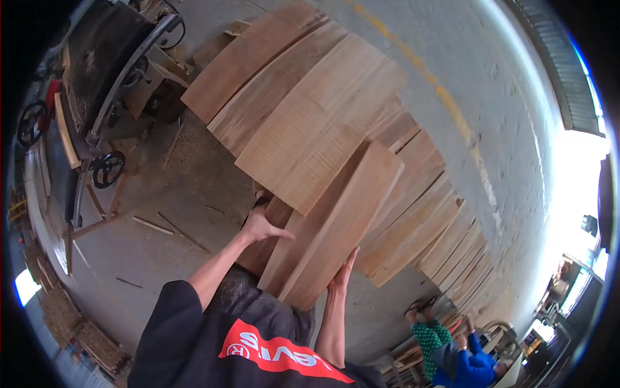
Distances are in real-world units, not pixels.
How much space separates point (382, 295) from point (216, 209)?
1.460 metres

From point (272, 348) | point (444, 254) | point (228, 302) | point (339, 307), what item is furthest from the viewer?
point (444, 254)

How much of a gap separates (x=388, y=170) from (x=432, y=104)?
42.22 inches

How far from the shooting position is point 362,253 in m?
0.674

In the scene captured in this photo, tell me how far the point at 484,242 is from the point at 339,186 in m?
1.358

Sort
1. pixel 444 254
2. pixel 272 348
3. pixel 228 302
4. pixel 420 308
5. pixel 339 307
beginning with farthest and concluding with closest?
pixel 420 308 > pixel 444 254 > pixel 339 307 > pixel 228 302 > pixel 272 348

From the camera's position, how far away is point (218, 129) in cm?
49.5

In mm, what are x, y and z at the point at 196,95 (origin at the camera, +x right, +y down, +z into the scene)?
(-338, -324, 460)

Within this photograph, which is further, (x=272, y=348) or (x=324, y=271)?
(x=324, y=271)

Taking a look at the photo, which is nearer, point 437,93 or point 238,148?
point 238,148

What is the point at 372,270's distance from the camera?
734mm

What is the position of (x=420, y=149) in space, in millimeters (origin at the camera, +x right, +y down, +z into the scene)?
(398, -192, 619)

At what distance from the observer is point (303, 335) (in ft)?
1.517

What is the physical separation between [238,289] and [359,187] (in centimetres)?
42.3

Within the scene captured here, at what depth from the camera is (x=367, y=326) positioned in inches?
60.80

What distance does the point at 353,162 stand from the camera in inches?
21.42

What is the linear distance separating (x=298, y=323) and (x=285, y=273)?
15.0 cm

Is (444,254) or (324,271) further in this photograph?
(444,254)

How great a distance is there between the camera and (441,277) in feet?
3.467

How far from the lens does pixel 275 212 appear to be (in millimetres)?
525

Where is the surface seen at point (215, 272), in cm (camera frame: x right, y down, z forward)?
(-21.2, 15.4, 39.2)

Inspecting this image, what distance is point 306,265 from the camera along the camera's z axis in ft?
1.676

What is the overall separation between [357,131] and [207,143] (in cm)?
103.0
